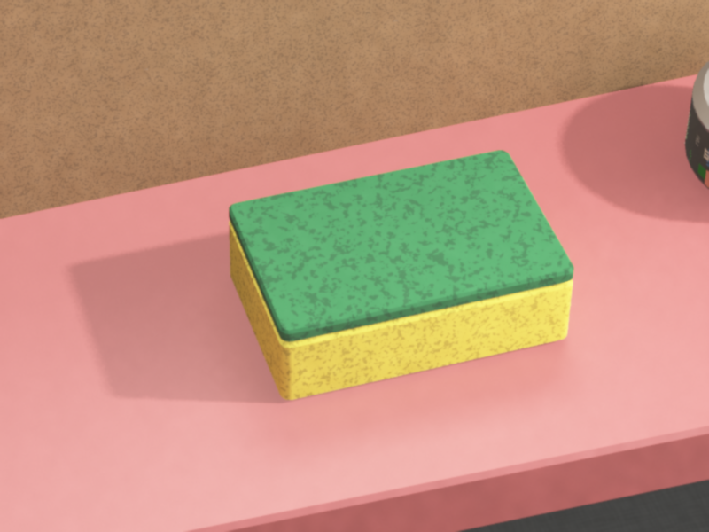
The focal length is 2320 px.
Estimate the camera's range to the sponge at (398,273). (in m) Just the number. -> 0.852
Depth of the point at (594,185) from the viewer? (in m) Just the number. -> 0.947
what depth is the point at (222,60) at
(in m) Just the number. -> 0.909
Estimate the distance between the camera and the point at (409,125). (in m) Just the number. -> 0.965
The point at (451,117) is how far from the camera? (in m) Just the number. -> 0.970
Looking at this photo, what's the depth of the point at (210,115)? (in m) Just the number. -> 0.926
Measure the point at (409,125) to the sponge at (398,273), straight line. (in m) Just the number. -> 0.129
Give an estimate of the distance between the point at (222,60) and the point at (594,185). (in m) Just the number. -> 0.161
